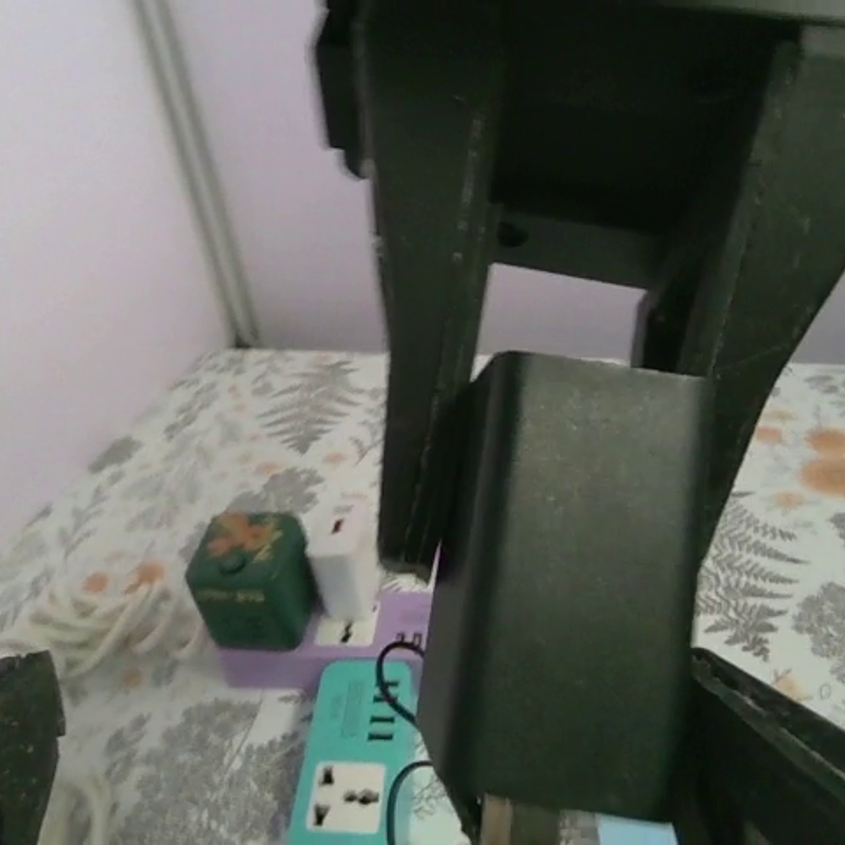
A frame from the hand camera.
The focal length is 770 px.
- Quick one: depth of the dark green cube in mm?
- 405 mm
- Any idea how wide the dark green cube is in mm?
- 69 mm
- If you measured straight from the dark green cube at <249, 576> to the plug at <342, 532> with a ruler, what would you get in mm?
- 59 mm
